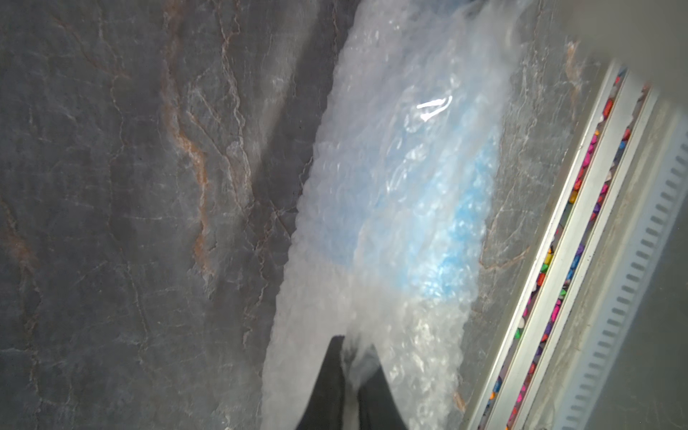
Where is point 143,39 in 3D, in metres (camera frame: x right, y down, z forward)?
(-0.119, -0.094, 0.140)

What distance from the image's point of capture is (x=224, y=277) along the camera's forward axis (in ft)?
0.54

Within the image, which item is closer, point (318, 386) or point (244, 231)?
point (318, 386)

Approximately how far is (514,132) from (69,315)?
0.33 metres

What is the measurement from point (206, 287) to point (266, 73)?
138 millimetres

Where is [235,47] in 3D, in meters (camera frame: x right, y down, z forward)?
(-0.069, -0.095, 0.149)

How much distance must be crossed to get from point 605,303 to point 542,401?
4.17 inches

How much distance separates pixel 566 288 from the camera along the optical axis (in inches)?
8.84

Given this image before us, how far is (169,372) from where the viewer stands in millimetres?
168

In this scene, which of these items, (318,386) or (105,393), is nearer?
(318,386)

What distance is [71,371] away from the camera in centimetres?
15.7

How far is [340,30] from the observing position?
157 mm

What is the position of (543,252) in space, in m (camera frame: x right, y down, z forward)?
(0.172, 0.033, 0.211)

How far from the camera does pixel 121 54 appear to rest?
5.49 inches

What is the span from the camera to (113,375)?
162mm

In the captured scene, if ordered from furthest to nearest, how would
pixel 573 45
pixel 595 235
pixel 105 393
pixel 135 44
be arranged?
pixel 595 235, pixel 573 45, pixel 105 393, pixel 135 44

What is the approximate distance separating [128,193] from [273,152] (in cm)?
9.2

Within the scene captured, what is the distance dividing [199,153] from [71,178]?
0.07 meters

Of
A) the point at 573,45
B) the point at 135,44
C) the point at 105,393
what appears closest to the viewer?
the point at 135,44

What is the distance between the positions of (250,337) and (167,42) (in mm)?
185

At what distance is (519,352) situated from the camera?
0.22 metres

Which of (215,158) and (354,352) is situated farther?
(215,158)

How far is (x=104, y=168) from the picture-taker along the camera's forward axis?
14.5 centimetres
